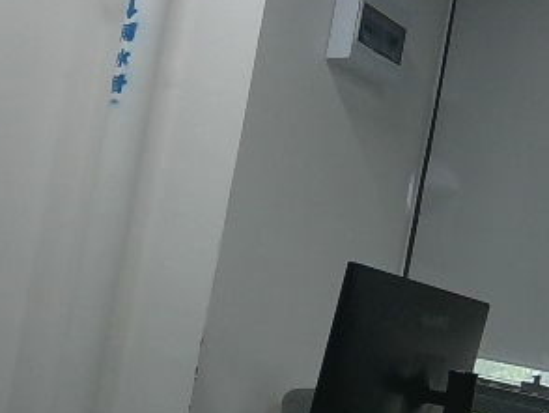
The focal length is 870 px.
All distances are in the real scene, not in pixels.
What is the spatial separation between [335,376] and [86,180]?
185.2 cm

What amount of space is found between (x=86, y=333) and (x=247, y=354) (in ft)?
1.585

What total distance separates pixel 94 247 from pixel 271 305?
1.828ft

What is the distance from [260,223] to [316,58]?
0.545 metres

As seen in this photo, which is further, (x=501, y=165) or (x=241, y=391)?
(x=501, y=165)

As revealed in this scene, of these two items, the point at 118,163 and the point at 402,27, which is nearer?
the point at 118,163

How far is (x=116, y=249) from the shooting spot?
103.01 inches

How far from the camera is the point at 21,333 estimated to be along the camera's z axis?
2734 millimetres

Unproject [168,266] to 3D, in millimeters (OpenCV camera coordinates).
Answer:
(-307, 175, 2529)

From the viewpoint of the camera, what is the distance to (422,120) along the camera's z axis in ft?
10.384

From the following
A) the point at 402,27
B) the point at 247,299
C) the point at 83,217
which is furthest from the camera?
the point at 402,27

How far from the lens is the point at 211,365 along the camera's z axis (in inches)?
96.55

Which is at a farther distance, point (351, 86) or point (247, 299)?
point (351, 86)

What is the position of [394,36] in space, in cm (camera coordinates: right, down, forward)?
(39.1, -54.6, 287.9)

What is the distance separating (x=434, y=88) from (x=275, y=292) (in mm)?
1073

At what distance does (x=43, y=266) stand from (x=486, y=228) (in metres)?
1.494

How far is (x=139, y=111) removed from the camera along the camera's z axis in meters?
2.650

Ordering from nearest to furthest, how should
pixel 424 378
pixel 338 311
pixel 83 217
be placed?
1. pixel 338 311
2. pixel 424 378
3. pixel 83 217

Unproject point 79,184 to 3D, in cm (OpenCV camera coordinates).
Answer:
(-60.9, -6.7, 275.5)

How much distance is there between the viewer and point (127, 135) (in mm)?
2633

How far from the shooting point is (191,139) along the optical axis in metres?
2.574

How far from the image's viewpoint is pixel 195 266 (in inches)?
97.44

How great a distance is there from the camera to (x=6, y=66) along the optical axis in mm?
2653
